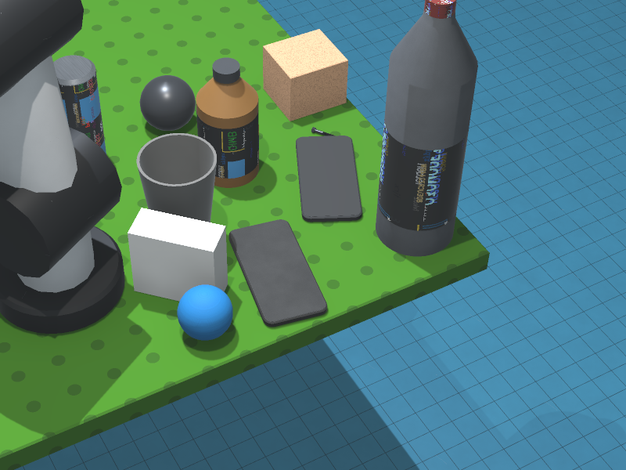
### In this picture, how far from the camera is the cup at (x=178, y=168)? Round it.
1.3 m.

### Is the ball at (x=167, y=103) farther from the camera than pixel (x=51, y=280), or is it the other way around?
The ball at (x=167, y=103).

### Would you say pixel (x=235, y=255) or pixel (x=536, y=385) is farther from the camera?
Pixel (x=536, y=385).

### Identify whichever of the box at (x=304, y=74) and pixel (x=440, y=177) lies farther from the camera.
The box at (x=304, y=74).

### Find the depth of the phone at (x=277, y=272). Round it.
1.3 m.

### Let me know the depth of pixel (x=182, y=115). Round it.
1.5 m.

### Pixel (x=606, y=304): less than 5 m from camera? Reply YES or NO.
YES.

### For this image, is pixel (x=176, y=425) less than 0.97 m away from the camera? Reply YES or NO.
NO.

